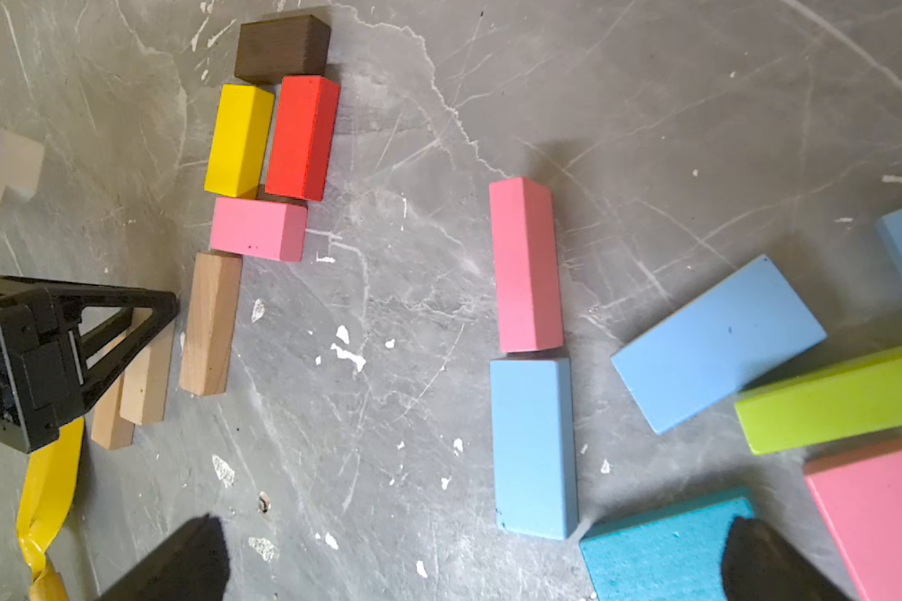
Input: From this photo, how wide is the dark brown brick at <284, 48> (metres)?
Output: 0.034 m.
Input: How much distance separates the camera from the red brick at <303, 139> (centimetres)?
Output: 27.6 cm.
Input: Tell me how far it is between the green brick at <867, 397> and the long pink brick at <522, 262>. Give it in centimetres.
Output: 10.6 cm.
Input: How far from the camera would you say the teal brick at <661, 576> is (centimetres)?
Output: 17.3 cm.
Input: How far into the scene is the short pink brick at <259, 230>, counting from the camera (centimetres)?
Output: 28.6 cm.
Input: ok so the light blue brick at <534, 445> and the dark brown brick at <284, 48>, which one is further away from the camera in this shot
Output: The dark brown brick.
